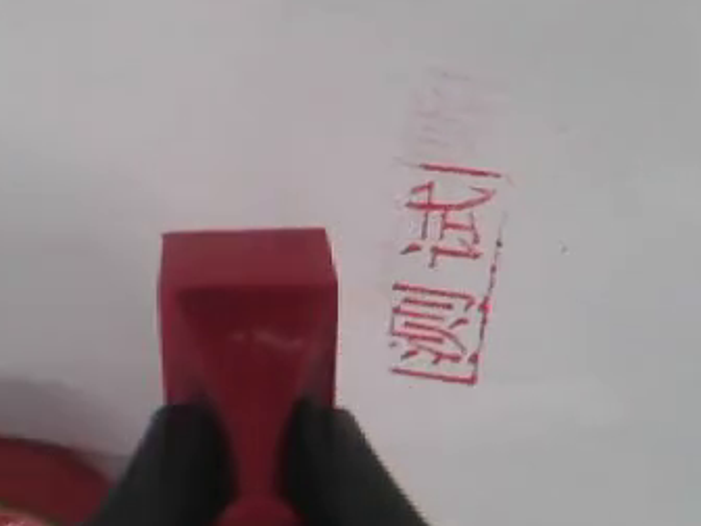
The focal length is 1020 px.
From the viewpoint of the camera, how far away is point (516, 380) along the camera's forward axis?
0.643 ft

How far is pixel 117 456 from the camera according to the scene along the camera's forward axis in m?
0.199

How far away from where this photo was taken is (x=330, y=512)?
93 millimetres

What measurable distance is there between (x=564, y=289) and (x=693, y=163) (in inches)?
1.19

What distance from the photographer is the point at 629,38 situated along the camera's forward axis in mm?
174

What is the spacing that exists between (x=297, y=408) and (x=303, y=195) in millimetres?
74

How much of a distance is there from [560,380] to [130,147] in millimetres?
89

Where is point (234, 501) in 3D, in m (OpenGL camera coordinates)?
(-0.012, -0.025, -0.107)

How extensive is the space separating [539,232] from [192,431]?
0.316 feet

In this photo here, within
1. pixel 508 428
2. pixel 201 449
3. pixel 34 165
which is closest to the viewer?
pixel 201 449

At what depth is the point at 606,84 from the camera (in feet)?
0.580

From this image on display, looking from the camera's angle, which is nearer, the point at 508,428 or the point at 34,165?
the point at 34,165

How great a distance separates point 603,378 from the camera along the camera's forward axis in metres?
0.196

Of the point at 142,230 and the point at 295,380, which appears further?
the point at 142,230

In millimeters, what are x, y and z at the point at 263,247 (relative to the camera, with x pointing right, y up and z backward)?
(-10, 2, -121)

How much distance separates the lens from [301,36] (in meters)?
0.172

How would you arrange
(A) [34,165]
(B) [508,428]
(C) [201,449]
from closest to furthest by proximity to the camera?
(C) [201,449]
(A) [34,165]
(B) [508,428]

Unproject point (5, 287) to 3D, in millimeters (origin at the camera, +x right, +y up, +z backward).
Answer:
(-64, -5, -186)

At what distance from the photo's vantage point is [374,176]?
0.181 m

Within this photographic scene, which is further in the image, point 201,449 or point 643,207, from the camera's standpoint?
point 643,207

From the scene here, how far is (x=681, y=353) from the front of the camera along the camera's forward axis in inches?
7.67

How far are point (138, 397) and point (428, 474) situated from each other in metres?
0.058
